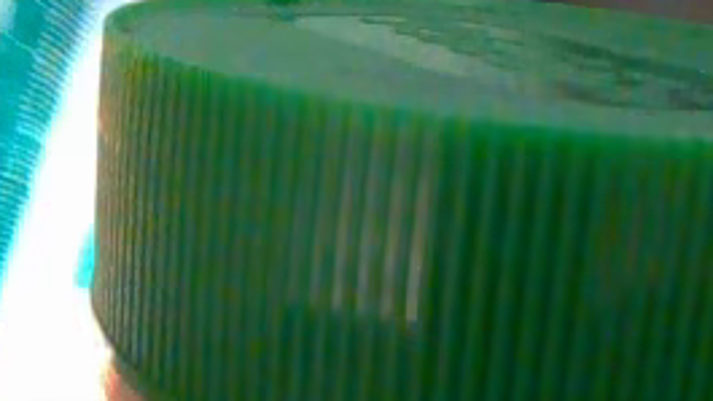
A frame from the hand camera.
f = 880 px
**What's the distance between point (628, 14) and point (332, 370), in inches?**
4 in

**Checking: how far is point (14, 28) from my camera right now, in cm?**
14 cm

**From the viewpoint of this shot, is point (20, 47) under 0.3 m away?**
Yes

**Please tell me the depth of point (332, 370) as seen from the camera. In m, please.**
0.05 m

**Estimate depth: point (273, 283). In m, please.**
0.05 m

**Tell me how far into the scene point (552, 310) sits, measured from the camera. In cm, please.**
5 cm

